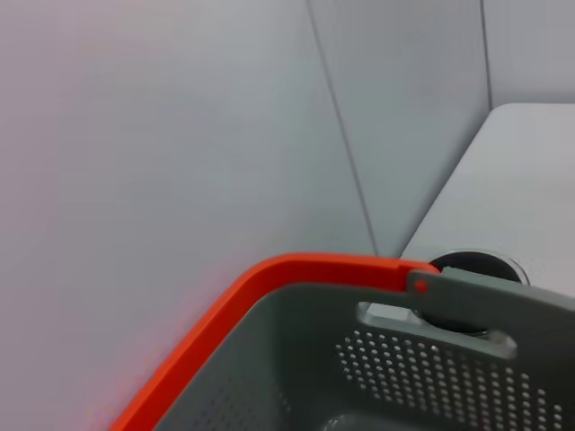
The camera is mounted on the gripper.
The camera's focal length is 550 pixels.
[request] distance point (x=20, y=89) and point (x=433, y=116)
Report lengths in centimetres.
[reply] 50.9 centimetres
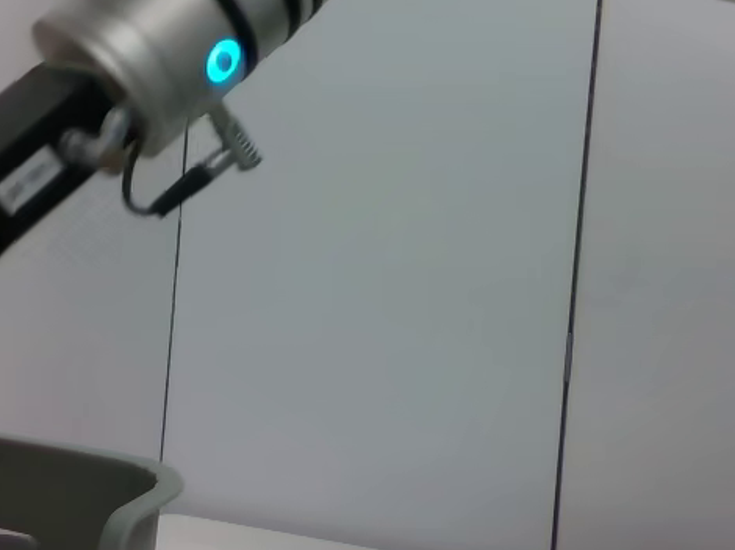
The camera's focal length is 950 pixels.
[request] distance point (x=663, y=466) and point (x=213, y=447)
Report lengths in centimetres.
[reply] 40.9 centimetres
